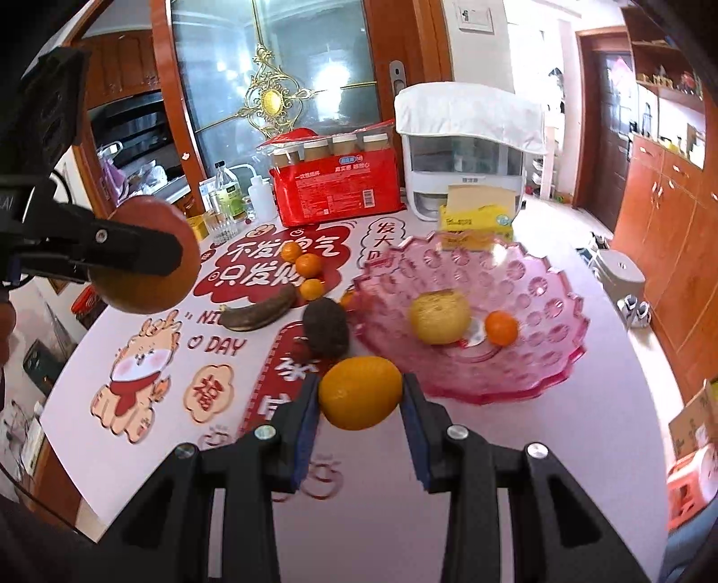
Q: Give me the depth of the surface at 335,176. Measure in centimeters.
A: 55.3
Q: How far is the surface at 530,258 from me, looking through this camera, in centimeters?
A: 32.6
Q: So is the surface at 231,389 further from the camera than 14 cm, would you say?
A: yep
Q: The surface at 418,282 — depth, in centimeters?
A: 37.4
